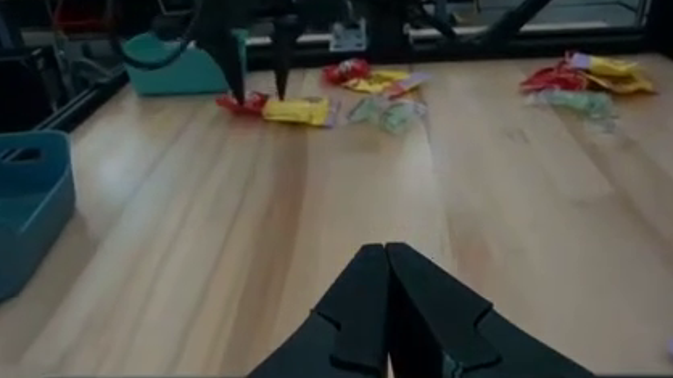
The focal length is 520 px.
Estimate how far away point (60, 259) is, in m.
0.368
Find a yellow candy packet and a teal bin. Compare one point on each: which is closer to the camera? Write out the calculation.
Yellow candy packet: pixel (313, 111), depth ≈ 55.2 cm
Teal bin: pixel (190, 78), depth ≈ 65.0 cm
Compare the depths: 55.2 < 65.0
Answer: yellow candy packet
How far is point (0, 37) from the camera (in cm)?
278.6
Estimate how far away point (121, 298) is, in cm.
32.8
